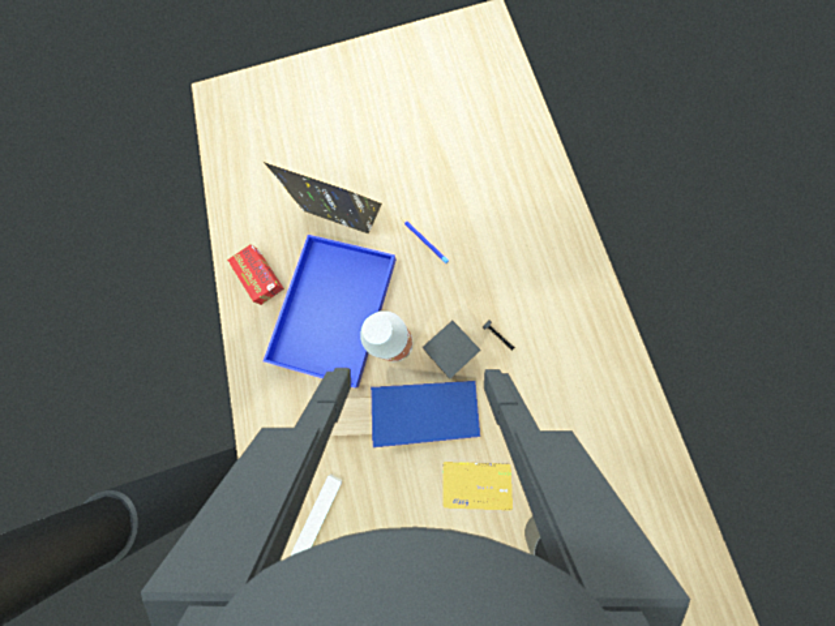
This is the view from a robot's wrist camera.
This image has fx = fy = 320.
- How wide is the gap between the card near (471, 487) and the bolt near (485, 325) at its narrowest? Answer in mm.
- 142 mm
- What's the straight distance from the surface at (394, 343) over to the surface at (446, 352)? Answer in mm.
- 77 mm
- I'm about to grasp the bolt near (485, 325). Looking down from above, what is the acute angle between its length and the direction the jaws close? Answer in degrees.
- 44°
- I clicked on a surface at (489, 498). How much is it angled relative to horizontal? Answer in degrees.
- 0°
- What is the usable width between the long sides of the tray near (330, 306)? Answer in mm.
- 127 mm
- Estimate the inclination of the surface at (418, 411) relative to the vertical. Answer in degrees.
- 73°
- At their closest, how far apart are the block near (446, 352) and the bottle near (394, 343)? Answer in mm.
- 16 mm
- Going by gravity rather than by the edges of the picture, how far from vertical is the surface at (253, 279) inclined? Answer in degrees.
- 90°
